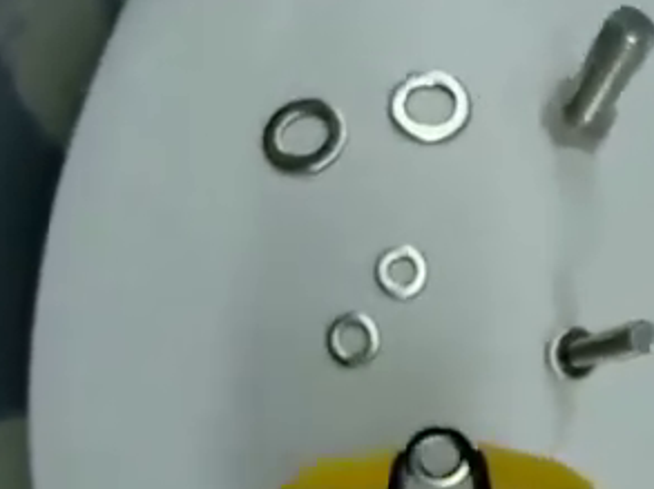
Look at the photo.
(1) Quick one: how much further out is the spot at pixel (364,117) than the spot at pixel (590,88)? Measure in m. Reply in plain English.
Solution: Around 0.047 m deeper.
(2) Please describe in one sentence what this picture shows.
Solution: Several metal washers and two bolts are set out on a white surface with a curved edge, with a yellow and black object partly visible at the bottom of the picture.
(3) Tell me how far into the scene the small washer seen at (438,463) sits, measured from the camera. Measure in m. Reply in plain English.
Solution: Somewhere near 0.121 m.
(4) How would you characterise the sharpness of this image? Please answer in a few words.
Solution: Somewhat soft and blurry.
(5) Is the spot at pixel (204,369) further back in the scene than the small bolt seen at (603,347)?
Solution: yes
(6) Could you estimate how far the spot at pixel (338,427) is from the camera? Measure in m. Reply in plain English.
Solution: I'd say 0.162 m.
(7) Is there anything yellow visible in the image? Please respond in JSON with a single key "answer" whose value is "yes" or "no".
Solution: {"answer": "yes"}
